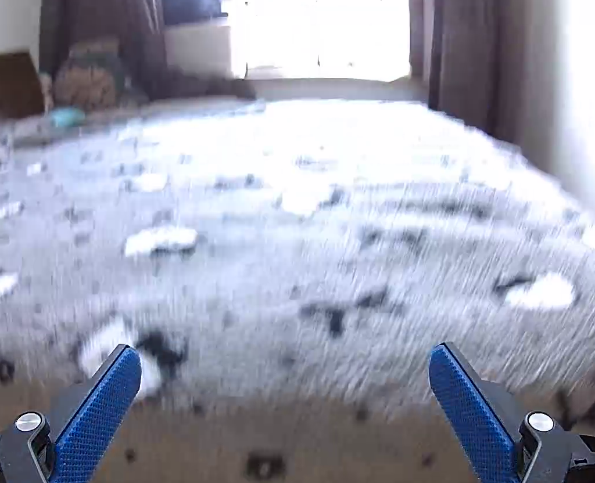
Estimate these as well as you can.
**Question:** How far apart, point to point, are the spot at pixel (90,122) and the spot at pixel (250,213)? Give it in feet.
**Answer:** Approximately 4.6 feet

**Question:** How much distance separates the camera from the spot at pixel (90,122)? Give it in feet.
**Answer:** Approximately 4.6 feet

**Question:** Depth to the spot at pixel (472,169), please. Give it in feet.
**Answer:** Approximately 2.1 feet

**Question:** So which is further, the spot at pixel (149,118) or the spot at pixel (532,155)?
**Answer:** The spot at pixel (532,155)

**Question:** In this picture, how far from the camera is the spot at pixel (250,213)? Give it in feet.
**Answer:** Approximately 1.6 feet

**Question:** Check whether the distance from the camera to the spot at pixel (522,147) is below 7 feet. Yes or no?
**Answer:** Yes

**Question:** What distance separates the spot at pixel (172,6) from the camera? Give it in feet.
**Answer:** Approximately 5.1 feet

